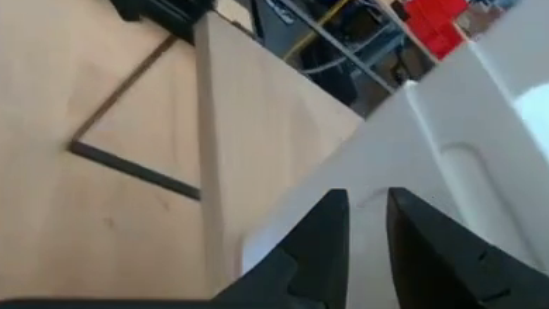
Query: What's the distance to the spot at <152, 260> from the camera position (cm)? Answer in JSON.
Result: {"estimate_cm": 32.4}
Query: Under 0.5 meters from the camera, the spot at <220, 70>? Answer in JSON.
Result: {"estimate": true}
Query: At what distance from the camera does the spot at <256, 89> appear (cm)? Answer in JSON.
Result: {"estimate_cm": 24.2}
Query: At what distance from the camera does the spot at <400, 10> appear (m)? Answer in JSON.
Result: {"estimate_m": 2.781}
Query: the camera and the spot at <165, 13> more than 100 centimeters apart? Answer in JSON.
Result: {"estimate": false}
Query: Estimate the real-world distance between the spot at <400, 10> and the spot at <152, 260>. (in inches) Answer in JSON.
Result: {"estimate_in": 109.9}
